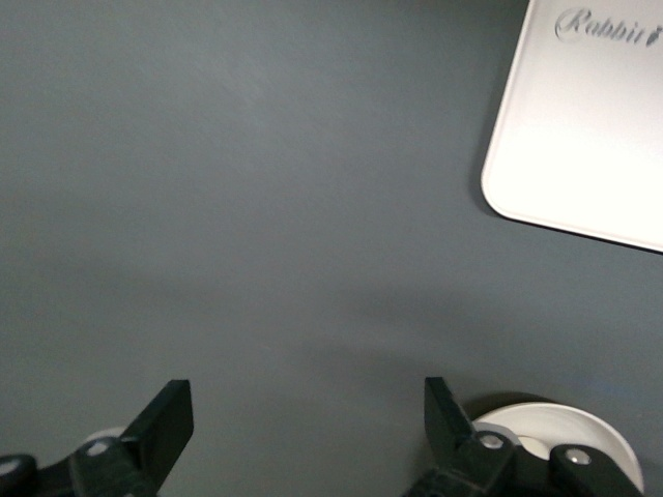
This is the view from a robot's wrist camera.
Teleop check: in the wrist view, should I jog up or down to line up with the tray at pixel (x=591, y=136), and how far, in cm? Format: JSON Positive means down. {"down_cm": -14.8}
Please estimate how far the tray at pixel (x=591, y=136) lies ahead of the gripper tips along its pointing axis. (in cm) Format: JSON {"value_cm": 20.0}
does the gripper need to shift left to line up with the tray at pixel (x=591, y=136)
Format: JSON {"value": false}
